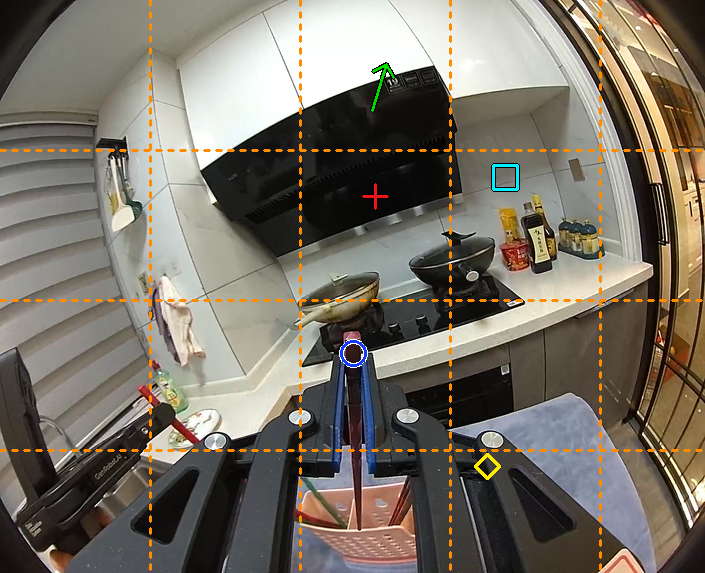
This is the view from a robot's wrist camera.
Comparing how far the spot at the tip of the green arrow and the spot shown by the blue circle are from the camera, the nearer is the spot shown by the blue circle.
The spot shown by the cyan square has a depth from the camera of 103.9 centimeters.
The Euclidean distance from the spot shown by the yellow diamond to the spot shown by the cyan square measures 133.1 centimeters.
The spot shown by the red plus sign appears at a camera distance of 105.1 centimeters.
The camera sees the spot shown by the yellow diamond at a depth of 5.2 centimeters.
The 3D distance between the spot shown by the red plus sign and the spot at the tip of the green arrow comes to 53.7 centimeters.
